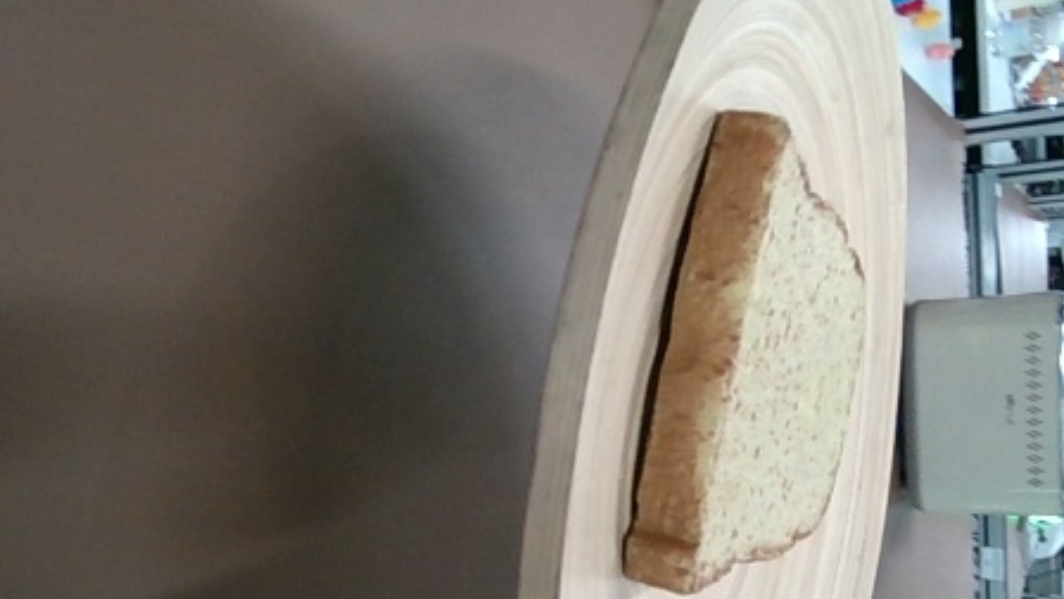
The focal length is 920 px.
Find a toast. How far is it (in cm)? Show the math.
Pixel: (780, 386)
Edges: (712, 583), (797, 157)
Apparent size = sqrt((797 - 712)^2 + (583 - 157)^2) = 434 px
Real size: about 10.8 cm
Depth = focal length * real size / apparent size = 920 * 10.8 / 434 = 22.9 cm
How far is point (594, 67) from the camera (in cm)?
42.8
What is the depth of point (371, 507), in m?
0.291
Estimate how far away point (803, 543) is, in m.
0.337
